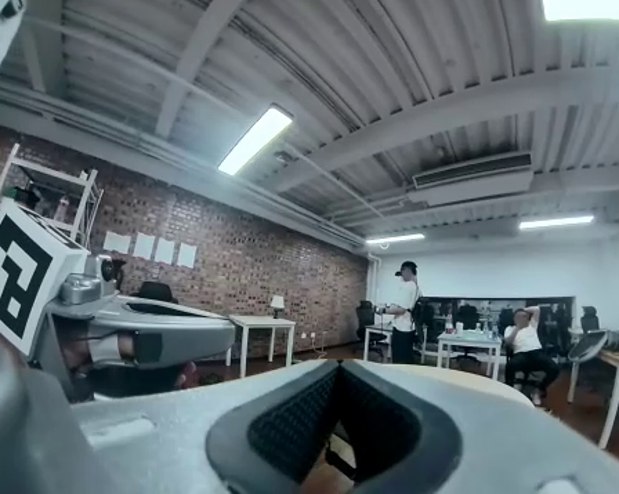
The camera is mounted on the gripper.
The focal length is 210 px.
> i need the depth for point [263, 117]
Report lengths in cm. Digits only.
141.8
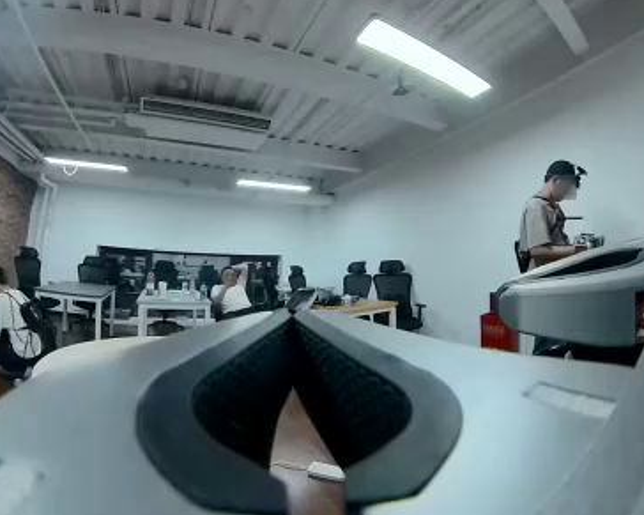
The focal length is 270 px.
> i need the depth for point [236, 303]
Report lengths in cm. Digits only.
336.6
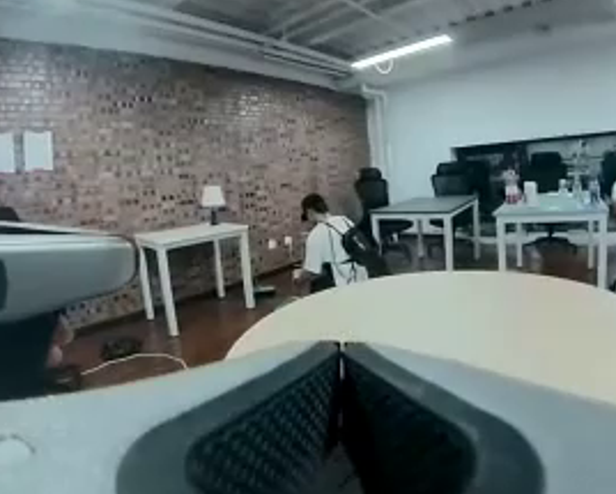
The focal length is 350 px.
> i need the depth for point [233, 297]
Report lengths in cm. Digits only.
344.9
